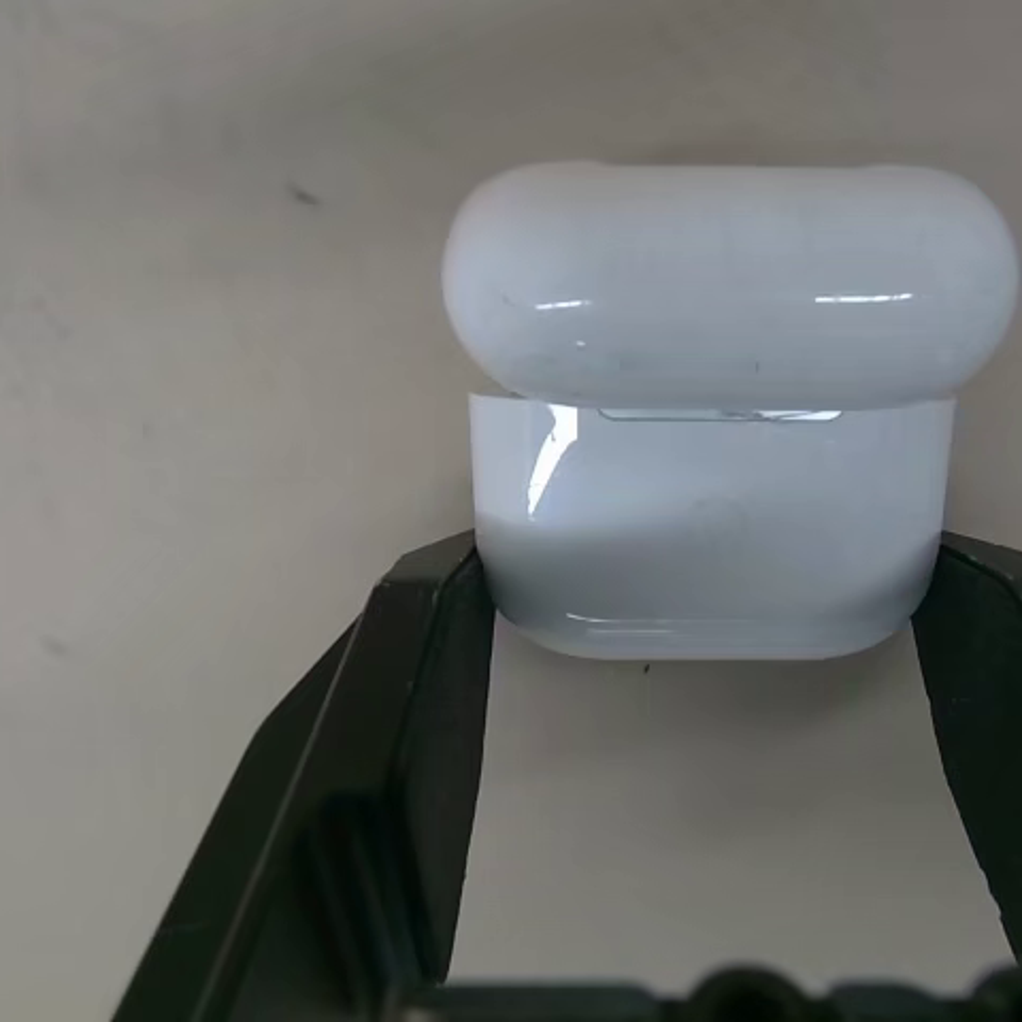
* **measured depth of the glossy white pebble case:** 70 mm
* **width of the glossy white pebble case in scene:** 47 mm
